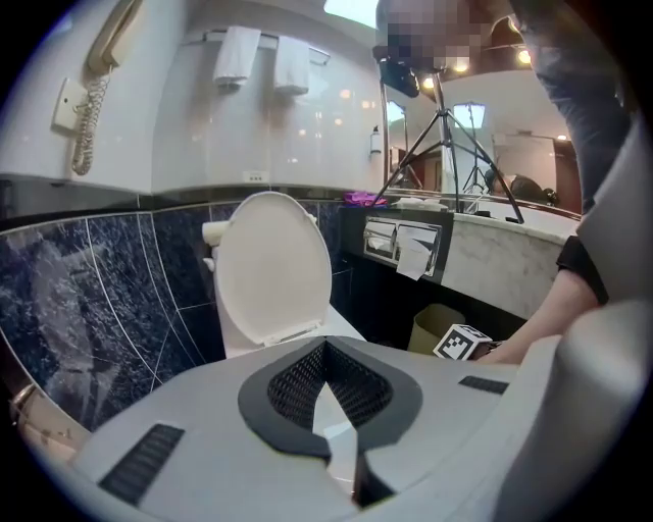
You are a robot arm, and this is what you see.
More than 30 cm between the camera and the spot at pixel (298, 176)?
Yep
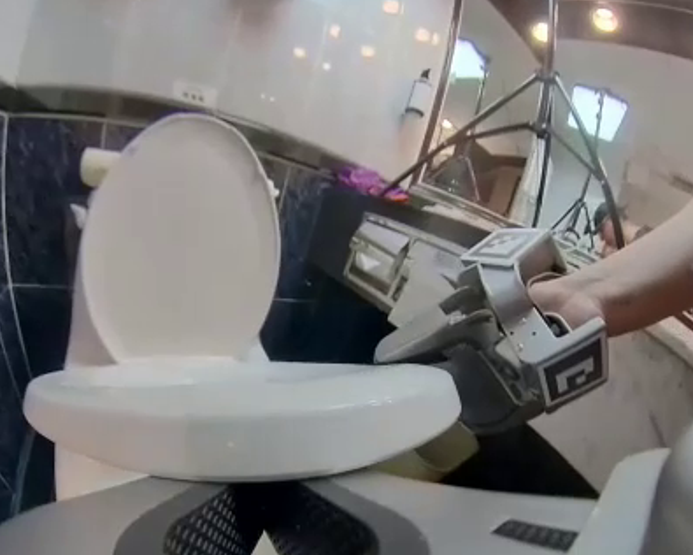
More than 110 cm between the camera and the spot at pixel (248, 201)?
Nope
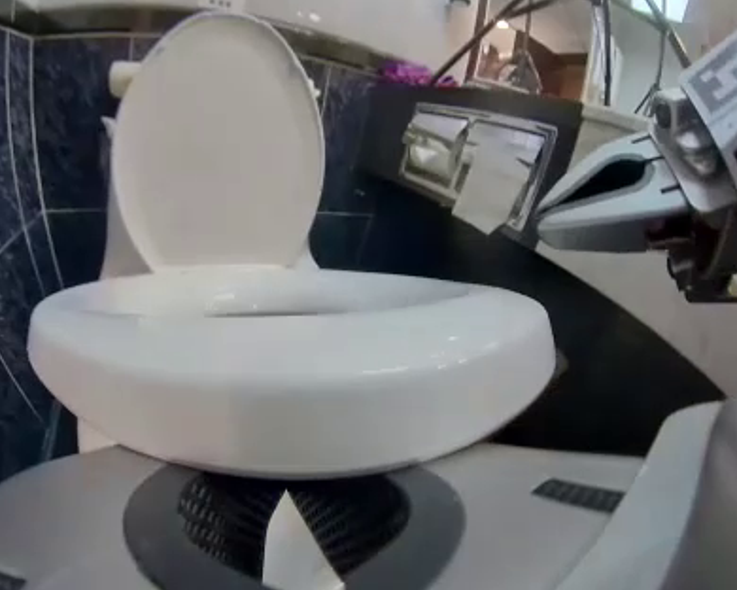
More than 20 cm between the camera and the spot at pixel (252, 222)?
Yep
